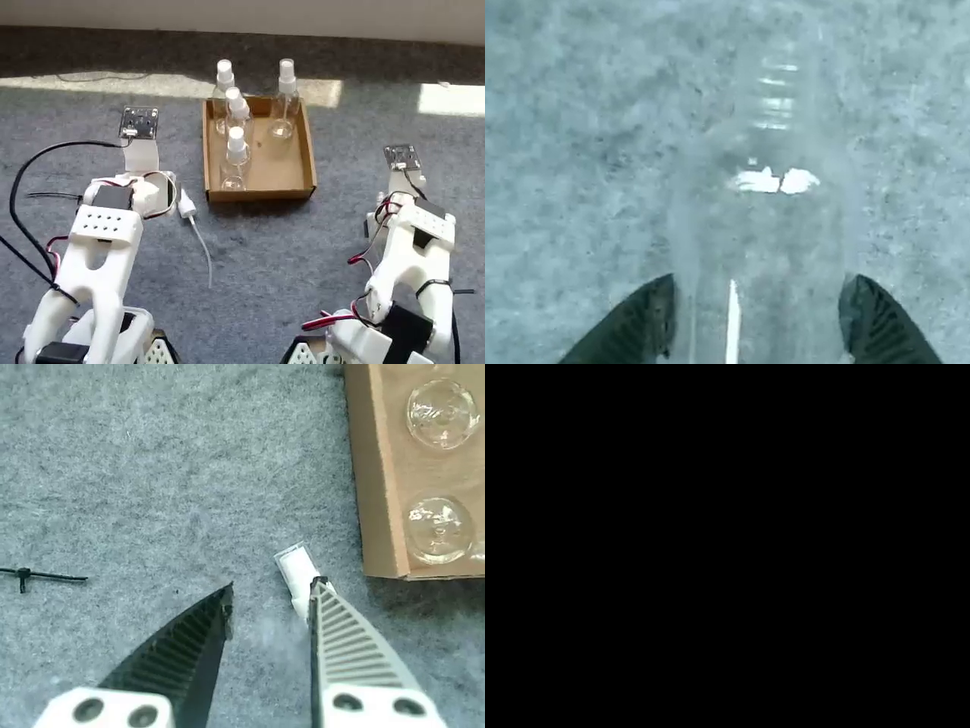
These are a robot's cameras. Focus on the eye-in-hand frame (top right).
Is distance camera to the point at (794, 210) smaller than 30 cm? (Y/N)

Y

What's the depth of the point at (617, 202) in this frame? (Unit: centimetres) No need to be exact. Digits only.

13

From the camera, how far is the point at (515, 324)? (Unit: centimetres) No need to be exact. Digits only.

13

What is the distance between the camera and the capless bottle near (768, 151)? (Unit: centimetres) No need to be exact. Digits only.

12

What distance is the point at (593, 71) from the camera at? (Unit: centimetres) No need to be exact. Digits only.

12

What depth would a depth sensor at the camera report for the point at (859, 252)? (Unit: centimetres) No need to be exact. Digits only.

13

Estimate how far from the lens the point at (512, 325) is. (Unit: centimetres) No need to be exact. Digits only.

13

